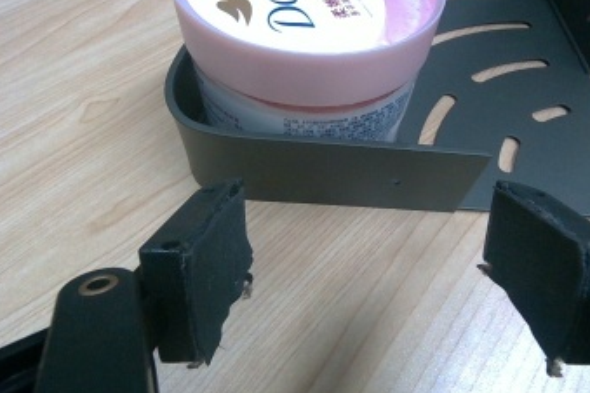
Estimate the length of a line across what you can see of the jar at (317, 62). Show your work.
Real size ≈ 7.8 cm
Edge pixels: (194, 62), (423, 62)
Size in the image = 423 - 194 = 229 px
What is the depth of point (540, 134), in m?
0.198
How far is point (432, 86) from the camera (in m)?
0.213
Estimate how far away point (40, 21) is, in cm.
21.8
